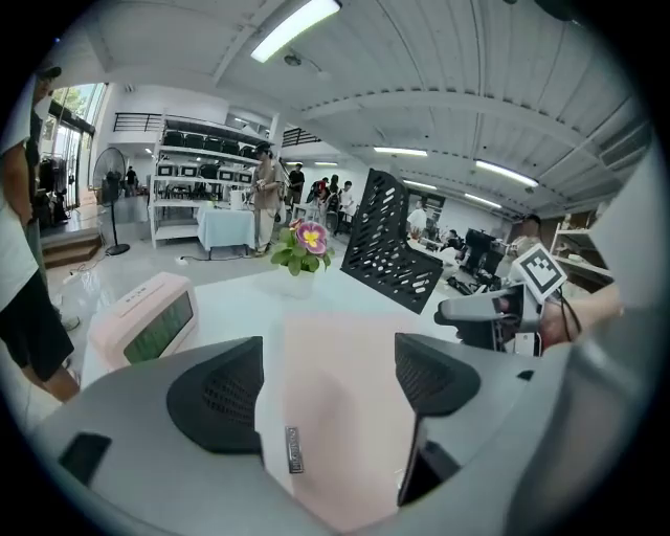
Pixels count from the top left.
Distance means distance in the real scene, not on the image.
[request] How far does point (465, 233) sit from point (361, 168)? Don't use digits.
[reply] fourteen feet
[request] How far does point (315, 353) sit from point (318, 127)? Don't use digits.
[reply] fifteen feet
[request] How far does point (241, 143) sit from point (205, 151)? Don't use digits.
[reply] three feet
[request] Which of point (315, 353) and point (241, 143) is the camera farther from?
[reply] point (241, 143)
